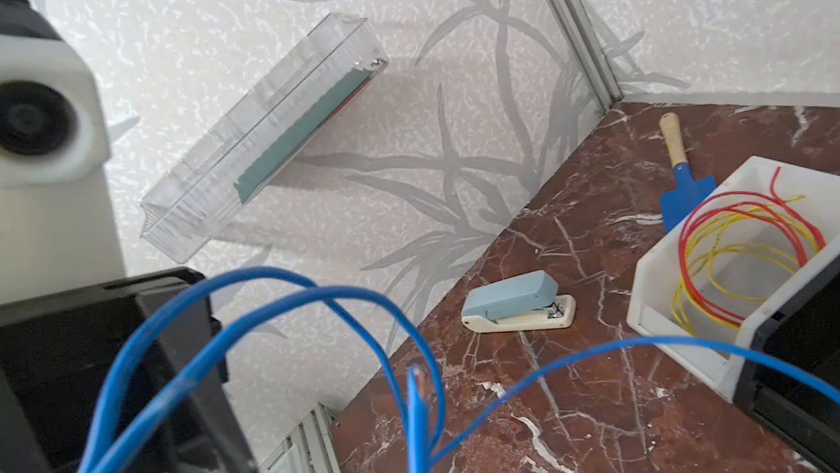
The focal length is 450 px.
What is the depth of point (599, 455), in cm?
43.6
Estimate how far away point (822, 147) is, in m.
0.478
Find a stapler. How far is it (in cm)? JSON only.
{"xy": [518, 304], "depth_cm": 55.8}
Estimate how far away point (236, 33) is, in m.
0.593
